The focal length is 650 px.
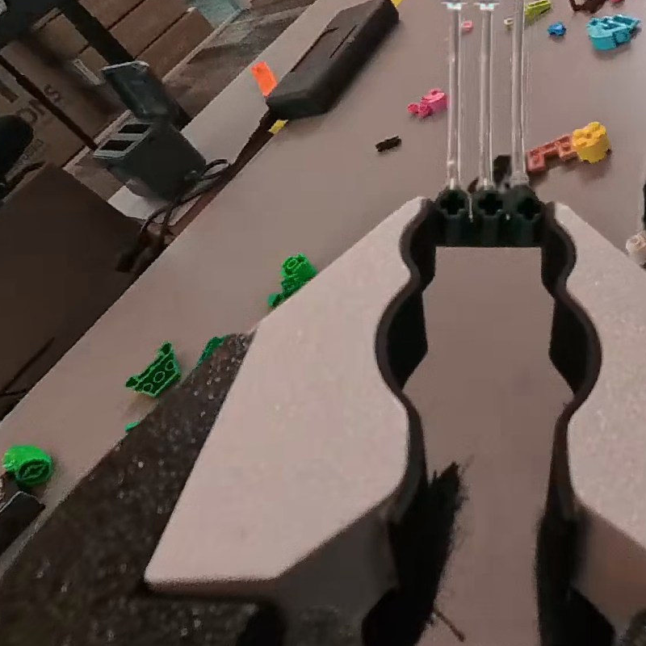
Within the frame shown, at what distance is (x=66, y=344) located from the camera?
1.684 ft

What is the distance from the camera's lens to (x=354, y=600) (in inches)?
2.92

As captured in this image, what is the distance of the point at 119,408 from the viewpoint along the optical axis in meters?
0.39

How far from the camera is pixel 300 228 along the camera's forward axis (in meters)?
0.40

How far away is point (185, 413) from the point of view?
8.9cm

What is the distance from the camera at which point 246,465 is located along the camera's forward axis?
0.08 m
